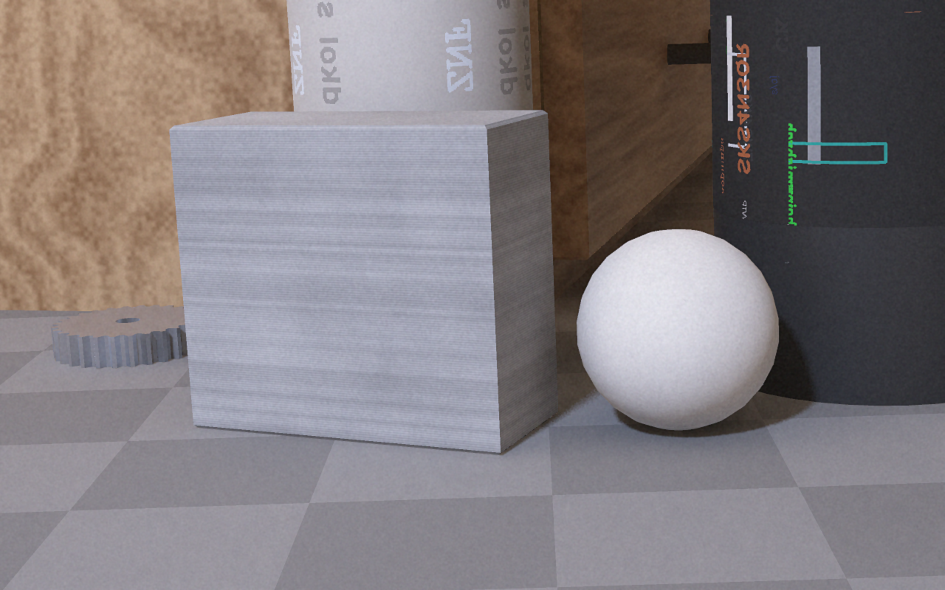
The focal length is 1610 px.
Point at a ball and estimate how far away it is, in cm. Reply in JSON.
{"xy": [678, 329], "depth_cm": 32.2}
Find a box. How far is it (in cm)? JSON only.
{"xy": [369, 275], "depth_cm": 33.6}
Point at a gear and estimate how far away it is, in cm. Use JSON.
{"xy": [121, 337], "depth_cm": 42.4}
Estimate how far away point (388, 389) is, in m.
0.339
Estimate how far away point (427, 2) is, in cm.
37.2
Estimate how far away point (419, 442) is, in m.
0.339
